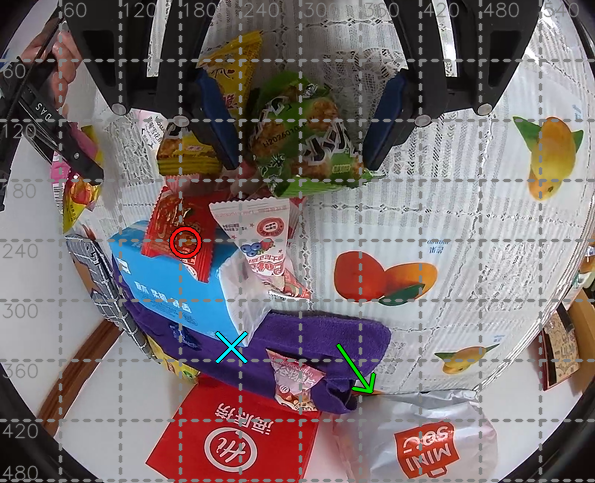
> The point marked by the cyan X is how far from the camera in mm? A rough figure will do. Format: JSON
{"value_mm": 289}
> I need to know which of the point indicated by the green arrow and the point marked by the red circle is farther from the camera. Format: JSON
{"value": "point indicated by the green arrow"}
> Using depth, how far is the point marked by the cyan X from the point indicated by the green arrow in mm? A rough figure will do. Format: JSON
{"value_mm": 217}
